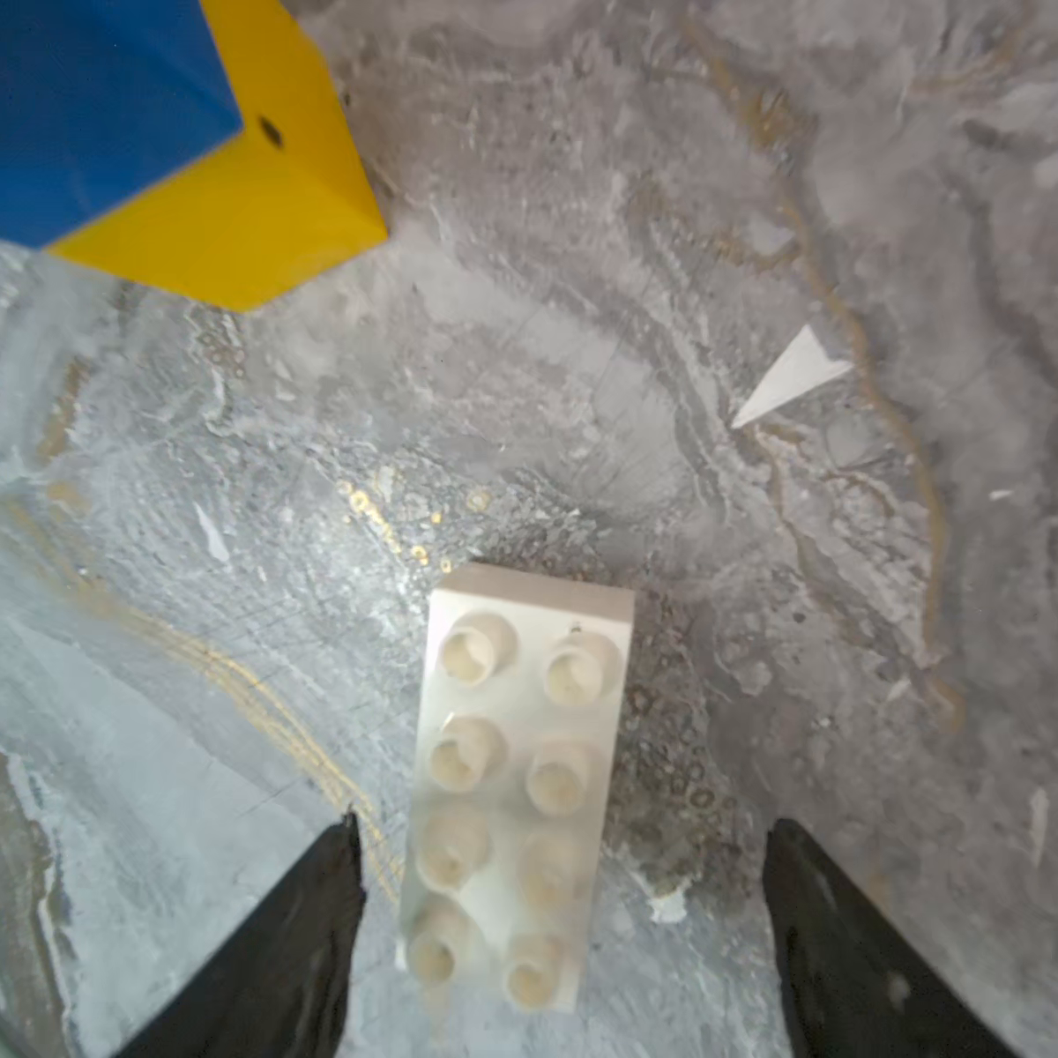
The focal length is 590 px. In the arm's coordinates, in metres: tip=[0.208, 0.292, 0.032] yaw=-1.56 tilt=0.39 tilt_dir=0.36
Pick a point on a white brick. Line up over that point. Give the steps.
White brick: at (514, 789)
Where the gripper would land: (569, 859)
Gap right in the image ~ -0.009 m
Gap up in the image ~ 0.011 m
Image right, in the arm's axes = (cos(yaw), sin(yaw)) = (cos(-1.56), sin(-1.56)) = (0.011, -1.000)
Image up, in the arm's axes = (-sin(yaw), cos(yaw)) = (1.000, 0.011)
Move = gap right * image right + gap up * image up = -0.009 * (0.011, -1.000) + 0.011 * (1.000, 0.011) = (0.011, 0.009) m
Goal = tip + move = (0.208, 0.292) + (0.011, 0.009) = (0.219, 0.301) m
Length of the move = sqrt(0.011**2 + 0.009**2) = 0.014 m
Already lined up (within 0.02 m)? 0.014 < 0.02, so yes
